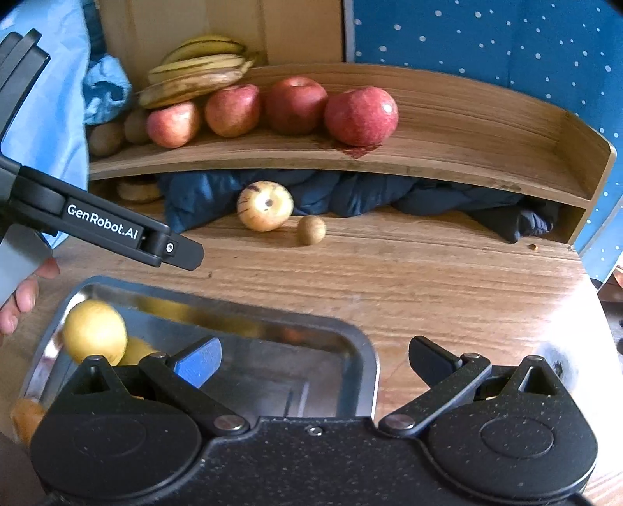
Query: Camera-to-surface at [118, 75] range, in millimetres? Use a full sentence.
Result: The camera sees the surface at [118, 75] at a depth of 251 millimetres.
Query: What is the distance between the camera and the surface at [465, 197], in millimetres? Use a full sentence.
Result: From the lens, the surface at [465, 197] is about 263 millimetres away.
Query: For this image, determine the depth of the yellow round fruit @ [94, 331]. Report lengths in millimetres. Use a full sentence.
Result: The range from the camera to the yellow round fruit @ [94, 331] is 158 millimetres.
